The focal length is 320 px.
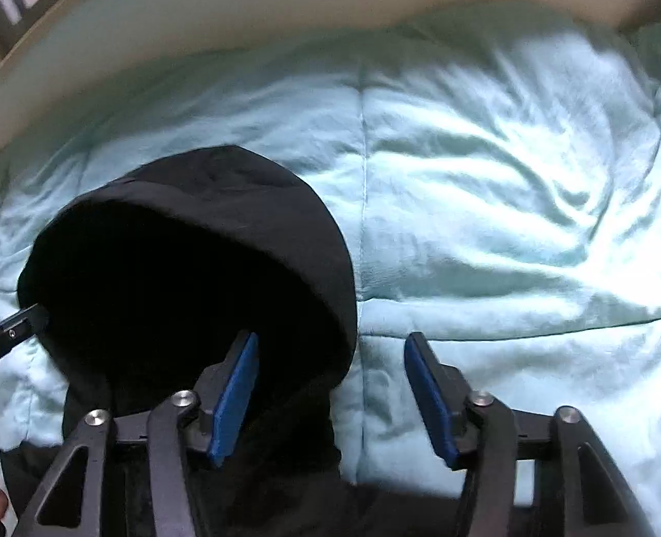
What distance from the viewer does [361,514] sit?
144 mm

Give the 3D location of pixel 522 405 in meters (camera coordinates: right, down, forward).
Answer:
(0.119, 0.086, 0.156)

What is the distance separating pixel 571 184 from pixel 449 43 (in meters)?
0.182

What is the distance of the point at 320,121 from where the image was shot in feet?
0.828

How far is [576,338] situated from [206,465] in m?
0.219

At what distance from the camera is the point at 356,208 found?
22.5 cm

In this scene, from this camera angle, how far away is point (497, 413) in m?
0.068

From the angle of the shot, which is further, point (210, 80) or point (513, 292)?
point (210, 80)

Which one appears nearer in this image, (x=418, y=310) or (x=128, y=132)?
(x=418, y=310)

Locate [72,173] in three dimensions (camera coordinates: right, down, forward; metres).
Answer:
(-0.347, -0.123, 0.304)

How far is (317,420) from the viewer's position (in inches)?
6.75

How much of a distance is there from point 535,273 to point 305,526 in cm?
21.5

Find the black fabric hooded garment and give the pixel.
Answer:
[189, 284]

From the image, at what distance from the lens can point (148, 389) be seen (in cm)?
17.5

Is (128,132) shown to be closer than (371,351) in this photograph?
No

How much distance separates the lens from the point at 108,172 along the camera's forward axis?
0.293m

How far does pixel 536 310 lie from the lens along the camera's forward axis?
0.569 feet

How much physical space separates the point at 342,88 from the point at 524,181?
0.591 feet
